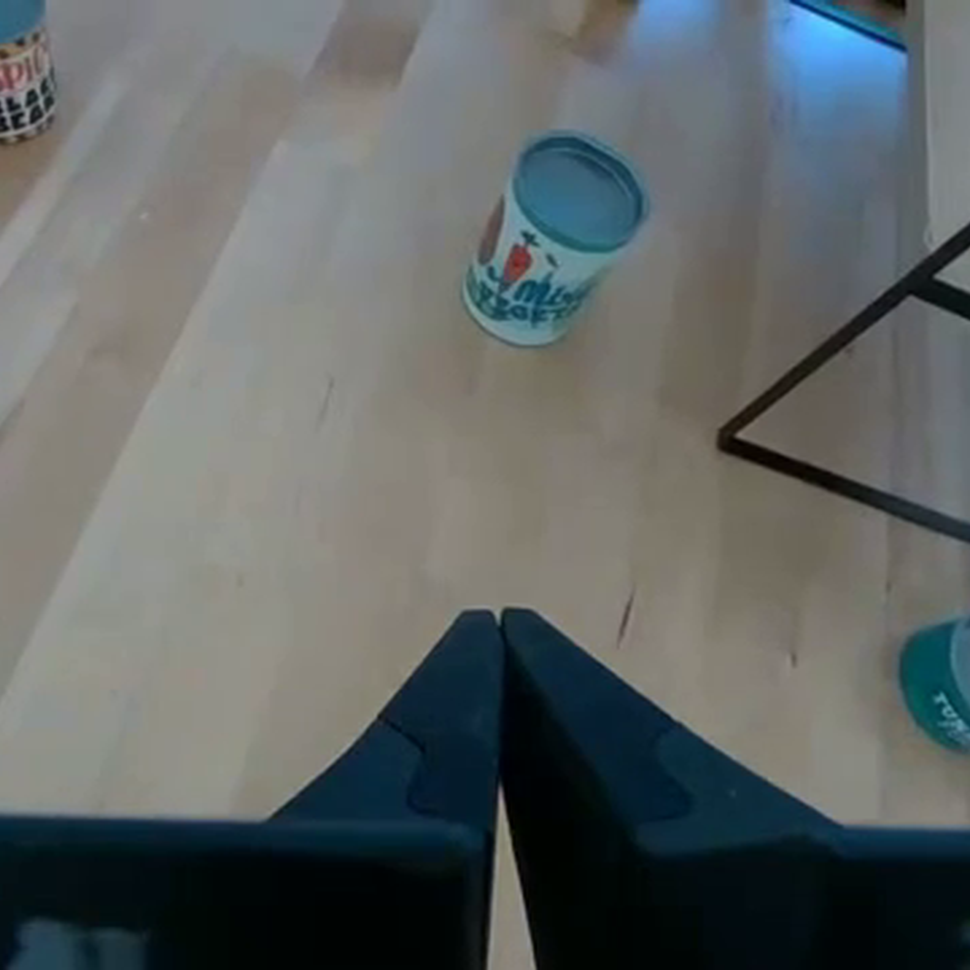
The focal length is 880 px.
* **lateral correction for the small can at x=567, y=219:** right
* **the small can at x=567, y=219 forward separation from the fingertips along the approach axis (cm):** 31
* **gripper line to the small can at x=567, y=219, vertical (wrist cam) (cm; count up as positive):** 4
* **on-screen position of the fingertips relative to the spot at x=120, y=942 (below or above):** above
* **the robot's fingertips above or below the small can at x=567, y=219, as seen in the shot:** below
